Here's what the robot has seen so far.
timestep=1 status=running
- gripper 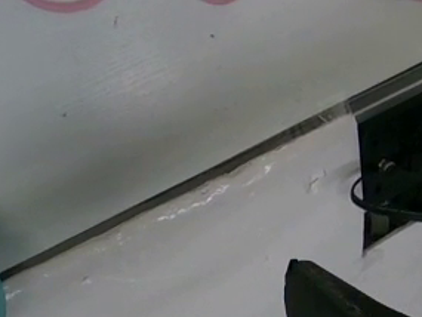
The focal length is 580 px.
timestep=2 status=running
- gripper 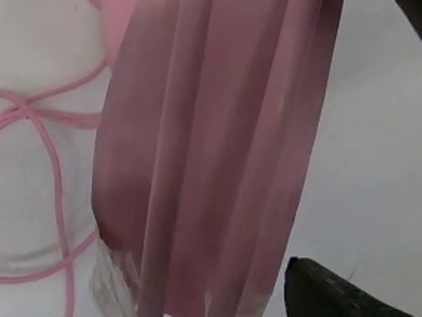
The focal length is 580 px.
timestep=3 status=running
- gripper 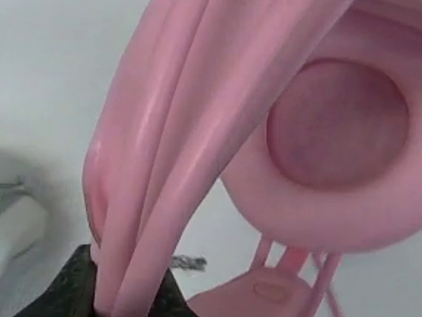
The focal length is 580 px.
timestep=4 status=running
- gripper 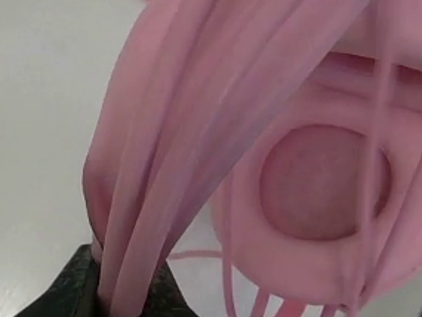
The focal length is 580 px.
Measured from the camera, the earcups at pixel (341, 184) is twenty-three centimetres away.
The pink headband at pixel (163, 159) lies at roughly ten centimetres from the camera.
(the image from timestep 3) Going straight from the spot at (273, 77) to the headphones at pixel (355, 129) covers thirteen centimetres.
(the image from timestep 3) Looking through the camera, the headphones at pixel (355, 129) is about twenty-two centimetres away.
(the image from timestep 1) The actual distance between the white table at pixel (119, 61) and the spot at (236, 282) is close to nineteen centimetres.
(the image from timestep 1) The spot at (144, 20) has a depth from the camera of thirty-two centimetres.
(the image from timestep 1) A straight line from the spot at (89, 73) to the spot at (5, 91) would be five centimetres long.
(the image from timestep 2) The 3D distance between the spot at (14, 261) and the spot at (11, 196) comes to four centimetres.
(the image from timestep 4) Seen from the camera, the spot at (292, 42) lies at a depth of eleven centimetres.
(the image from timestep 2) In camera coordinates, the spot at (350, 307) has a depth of ten centimetres.
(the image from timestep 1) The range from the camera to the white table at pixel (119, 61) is thirty-two centimetres.
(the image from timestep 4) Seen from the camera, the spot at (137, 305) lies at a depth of ten centimetres.
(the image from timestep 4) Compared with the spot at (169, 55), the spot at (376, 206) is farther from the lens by twelve centimetres.
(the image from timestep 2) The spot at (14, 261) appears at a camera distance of thirty-three centimetres.
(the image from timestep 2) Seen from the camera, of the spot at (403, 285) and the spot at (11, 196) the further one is the spot at (403, 285).
